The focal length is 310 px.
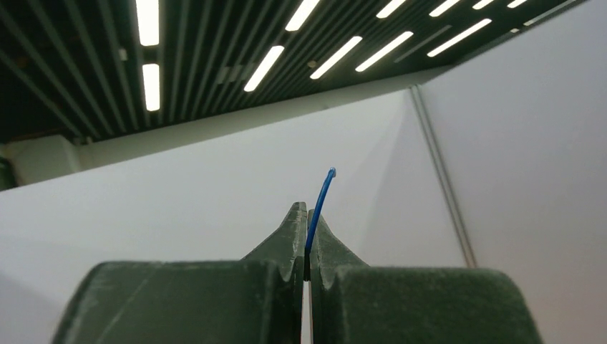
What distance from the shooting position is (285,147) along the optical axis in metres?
0.823

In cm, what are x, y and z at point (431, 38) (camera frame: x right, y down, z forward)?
(157.6, -175.2, 393.2)

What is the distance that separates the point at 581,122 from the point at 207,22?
8.935ft

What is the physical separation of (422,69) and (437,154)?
13.765 ft

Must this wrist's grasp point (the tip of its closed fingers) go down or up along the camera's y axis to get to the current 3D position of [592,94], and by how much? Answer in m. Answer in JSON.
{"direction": "up", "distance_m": 0.193}

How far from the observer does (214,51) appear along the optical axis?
117.63 inches

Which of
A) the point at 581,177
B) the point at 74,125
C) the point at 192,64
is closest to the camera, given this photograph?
the point at 581,177

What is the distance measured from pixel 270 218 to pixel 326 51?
123.81 inches

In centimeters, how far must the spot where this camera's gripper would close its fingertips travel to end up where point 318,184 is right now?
70.6

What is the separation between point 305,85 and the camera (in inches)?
161.92

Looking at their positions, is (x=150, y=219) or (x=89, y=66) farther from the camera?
(x=89, y=66)

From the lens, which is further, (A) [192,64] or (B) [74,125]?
(B) [74,125]

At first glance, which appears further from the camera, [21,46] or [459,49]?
[459,49]

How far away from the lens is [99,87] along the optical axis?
2.942 m

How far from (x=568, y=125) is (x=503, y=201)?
269 millimetres

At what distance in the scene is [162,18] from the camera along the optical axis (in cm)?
245.8

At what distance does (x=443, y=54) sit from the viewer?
14.377 feet

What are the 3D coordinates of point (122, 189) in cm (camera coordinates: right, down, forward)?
(-39.2, 3.0, 64.5)

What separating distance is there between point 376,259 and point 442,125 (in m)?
0.483

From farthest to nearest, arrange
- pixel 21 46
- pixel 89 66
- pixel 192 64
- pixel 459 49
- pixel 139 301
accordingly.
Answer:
pixel 459 49 > pixel 192 64 > pixel 89 66 > pixel 21 46 > pixel 139 301

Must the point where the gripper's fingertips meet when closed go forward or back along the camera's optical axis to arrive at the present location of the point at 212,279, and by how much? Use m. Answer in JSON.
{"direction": "back", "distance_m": 0.116}

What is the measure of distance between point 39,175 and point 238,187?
3431 millimetres

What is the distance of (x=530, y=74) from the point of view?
0.754m

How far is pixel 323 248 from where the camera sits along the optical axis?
93 millimetres

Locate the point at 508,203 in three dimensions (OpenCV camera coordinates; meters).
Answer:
(0.581, 0.083, 0.891)

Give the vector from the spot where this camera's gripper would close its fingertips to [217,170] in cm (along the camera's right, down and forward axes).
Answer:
(-21.8, -2.9, 58.7)

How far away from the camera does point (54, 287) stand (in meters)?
0.575
